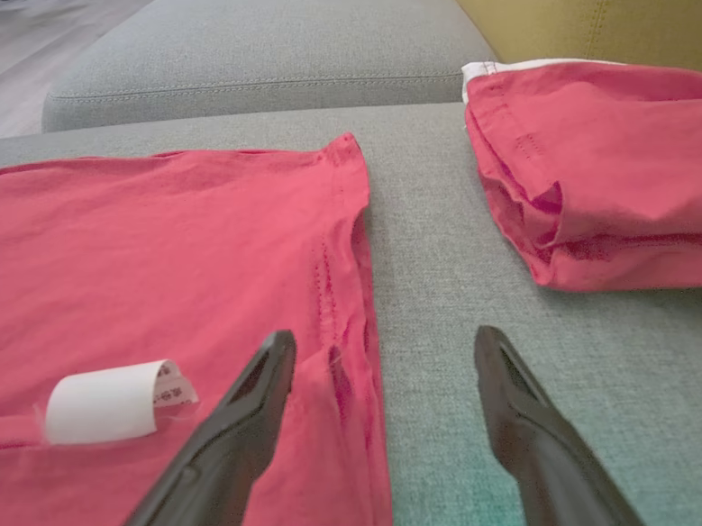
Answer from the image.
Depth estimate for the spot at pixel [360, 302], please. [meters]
0.147 m
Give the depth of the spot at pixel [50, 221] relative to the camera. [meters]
0.207 m
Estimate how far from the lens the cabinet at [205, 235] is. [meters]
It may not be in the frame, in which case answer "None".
None
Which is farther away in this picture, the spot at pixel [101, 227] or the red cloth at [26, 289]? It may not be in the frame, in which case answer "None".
the spot at pixel [101, 227]
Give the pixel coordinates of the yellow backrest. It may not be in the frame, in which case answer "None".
[657, 1]
